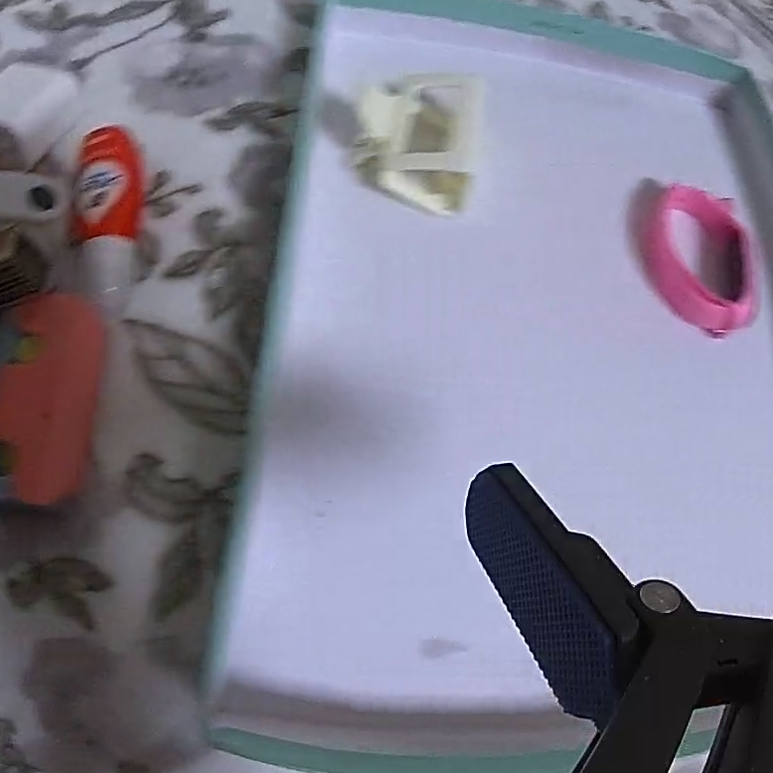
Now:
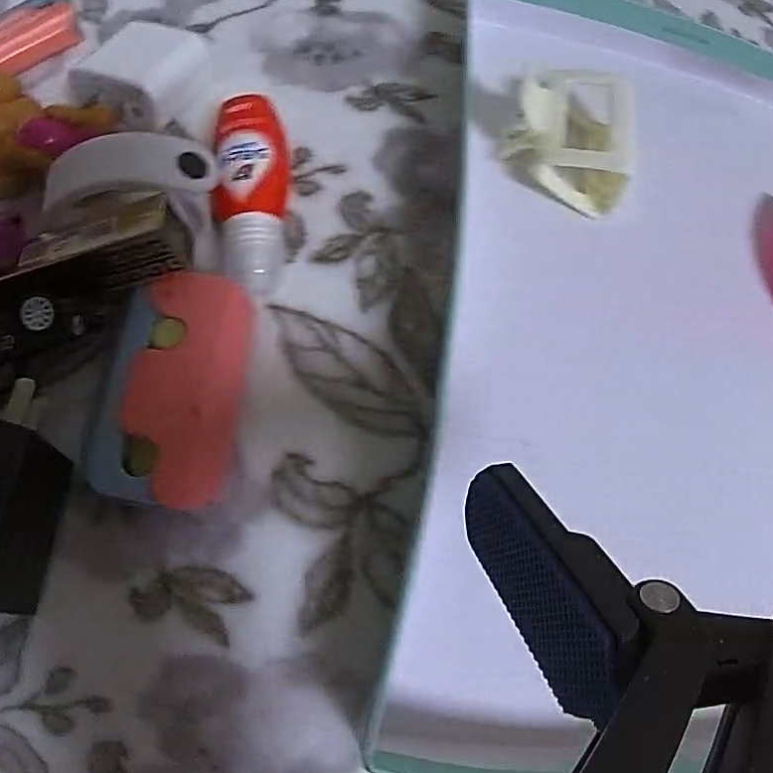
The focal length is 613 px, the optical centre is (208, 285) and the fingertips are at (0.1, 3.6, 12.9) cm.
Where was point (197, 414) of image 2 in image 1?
[49, 419]
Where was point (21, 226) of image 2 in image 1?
out of view
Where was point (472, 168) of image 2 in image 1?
[315, 179]
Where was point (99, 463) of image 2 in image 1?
out of view
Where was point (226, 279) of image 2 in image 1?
[81, 298]
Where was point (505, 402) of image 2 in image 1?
[348, 398]
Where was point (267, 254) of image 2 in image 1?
[119, 273]
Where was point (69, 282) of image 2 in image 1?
out of view
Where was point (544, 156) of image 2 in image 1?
[388, 162]
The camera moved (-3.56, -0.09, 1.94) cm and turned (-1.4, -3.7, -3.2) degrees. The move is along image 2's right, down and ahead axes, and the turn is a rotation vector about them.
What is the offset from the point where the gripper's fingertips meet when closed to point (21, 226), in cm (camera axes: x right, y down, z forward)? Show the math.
Same point in image 1: out of view, so can't triangulate
Depth by eye ~ 19.0 cm
Right of the camera ~ -6.0 cm
Down from the camera ~ -1.9 cm
From the fingertips = (right, down, depth) - fingertips = (-6.0, -1.9, 19.0) - (0.1, 3.6, 12.9) = (-6.1, -5.5, 6.1) cm
Between the fingers? no
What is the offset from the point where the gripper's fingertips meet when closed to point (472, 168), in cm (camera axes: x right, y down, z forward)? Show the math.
Same point in image 1: (315, 179)
Lens distortion: too large to triangulate
Depth by eye ~ 20.6 cm
Right of the camera ~ 9.6 cm
Down from the camera ~ -4.3 cm
From the fingertips = (right, down, depth) - fingertips = (9.6, -4.3, 20.6) - (0.1, 3.6, 12.9) = (9.5, -7.9, 7.7) cm
Between the fingers? no
